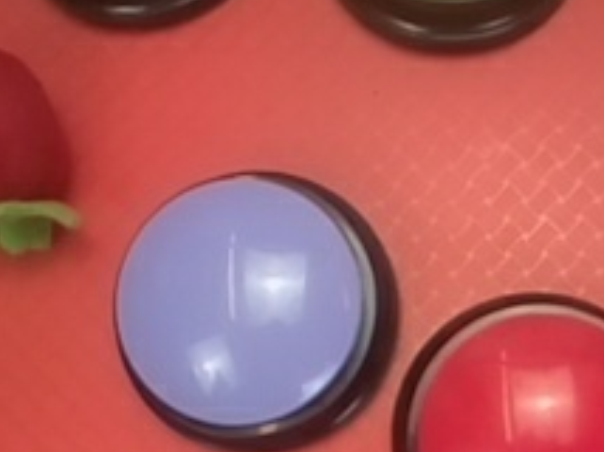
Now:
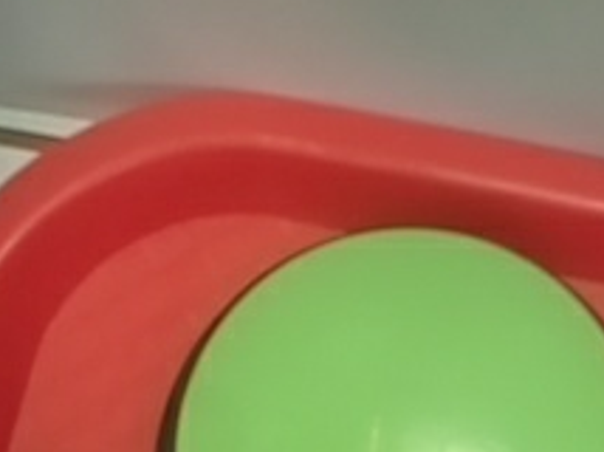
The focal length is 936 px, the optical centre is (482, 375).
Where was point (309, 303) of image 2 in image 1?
out of view
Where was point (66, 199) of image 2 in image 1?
out of view
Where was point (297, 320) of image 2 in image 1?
out of view
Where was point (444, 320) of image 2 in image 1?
out of view
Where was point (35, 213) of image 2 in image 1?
out of view
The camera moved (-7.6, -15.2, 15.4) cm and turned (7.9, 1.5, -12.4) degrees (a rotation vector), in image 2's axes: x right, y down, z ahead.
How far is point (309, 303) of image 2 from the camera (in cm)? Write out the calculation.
Same point in image 1: out of view, so can't triangulate
Depth ~ 14.0 cm
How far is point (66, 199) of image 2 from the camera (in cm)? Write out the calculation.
Same point in image 1: out of view, so can't triangulate
Depth ~ 16.0 cm
